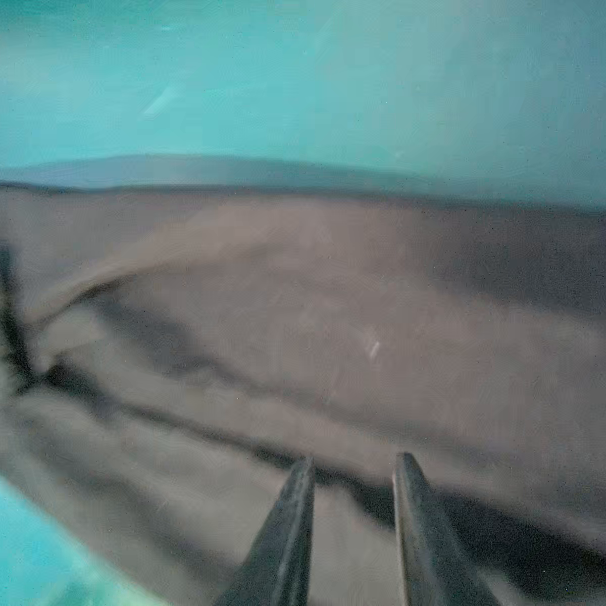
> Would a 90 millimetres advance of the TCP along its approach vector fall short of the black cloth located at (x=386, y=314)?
no
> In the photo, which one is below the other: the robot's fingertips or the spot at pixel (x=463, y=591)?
The spot at pixel (x=463, y=591) appears below the robot's fingertips in the photo.
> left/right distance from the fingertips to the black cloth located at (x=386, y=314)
Estimate: 17 millimetres right.
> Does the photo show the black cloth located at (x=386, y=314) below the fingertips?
No.
